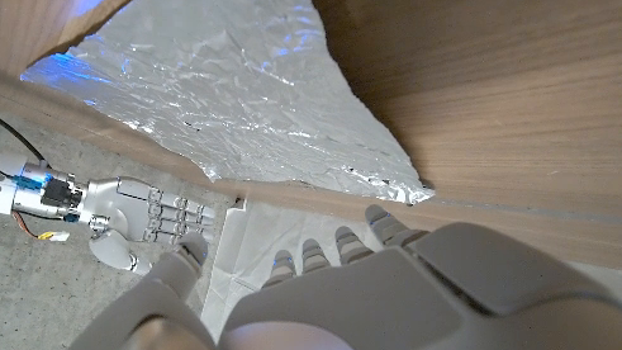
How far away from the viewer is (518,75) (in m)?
0.169

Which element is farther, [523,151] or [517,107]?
[523,151]

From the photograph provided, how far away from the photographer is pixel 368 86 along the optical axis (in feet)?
0.677

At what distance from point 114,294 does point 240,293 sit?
0.382m

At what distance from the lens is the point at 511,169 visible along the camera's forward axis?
260 mm

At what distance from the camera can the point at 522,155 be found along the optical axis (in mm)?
237

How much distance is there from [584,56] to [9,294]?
3.239 feet

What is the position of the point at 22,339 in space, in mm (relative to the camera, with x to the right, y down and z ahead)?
(-724, 377, 575)

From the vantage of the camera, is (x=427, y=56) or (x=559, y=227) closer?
(x=427, y=56)

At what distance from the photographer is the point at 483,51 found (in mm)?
159

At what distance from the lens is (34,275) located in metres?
0.595

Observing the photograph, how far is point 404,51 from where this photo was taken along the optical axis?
17.0 cm

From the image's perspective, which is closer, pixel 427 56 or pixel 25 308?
pixel 427 56

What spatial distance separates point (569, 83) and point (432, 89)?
60 mm

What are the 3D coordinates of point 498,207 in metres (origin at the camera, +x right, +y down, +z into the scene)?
(0.202, 0.035, 0.345)

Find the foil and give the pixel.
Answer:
[236, 80]

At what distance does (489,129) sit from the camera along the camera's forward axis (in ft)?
0.722

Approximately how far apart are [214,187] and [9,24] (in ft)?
2.130
